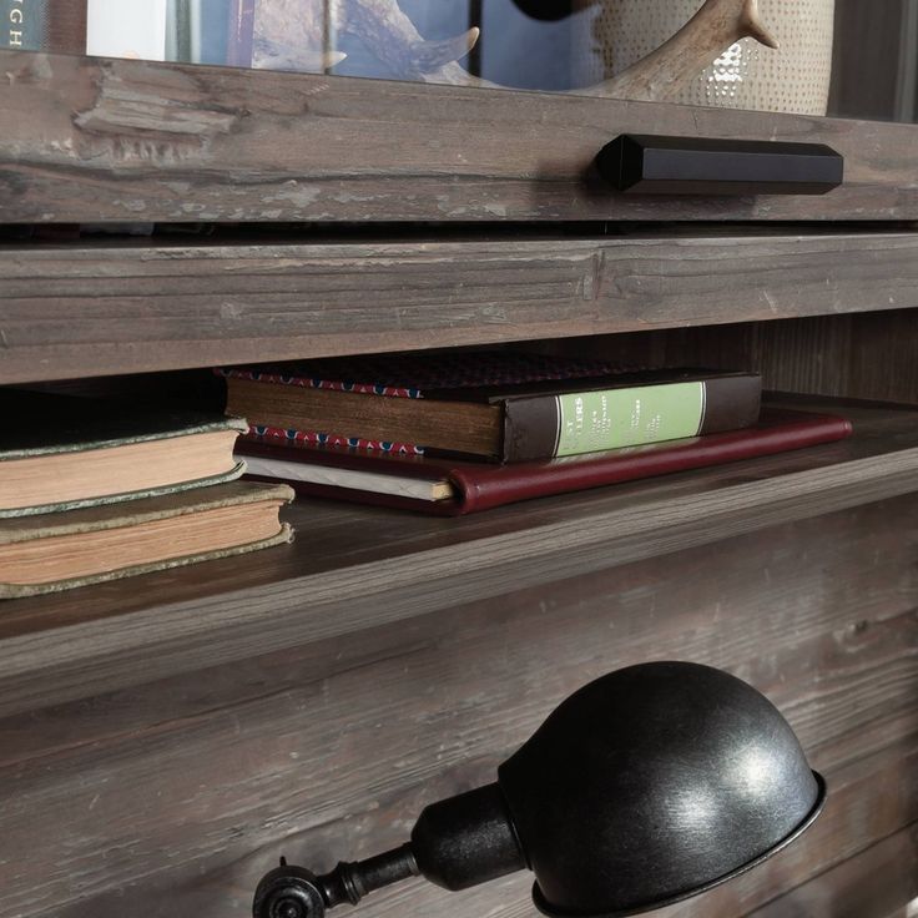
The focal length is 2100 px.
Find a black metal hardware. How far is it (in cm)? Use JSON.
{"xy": [719, 166], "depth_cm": 100.6}
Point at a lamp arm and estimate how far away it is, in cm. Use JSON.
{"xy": [429, 853], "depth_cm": 86.8}
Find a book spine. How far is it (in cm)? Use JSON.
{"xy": [626, 415], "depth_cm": 107.8}
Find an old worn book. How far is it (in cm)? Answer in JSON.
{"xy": [518, 477], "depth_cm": 100.7}
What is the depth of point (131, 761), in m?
1.096
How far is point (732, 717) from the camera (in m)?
0.862
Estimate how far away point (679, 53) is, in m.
1.079
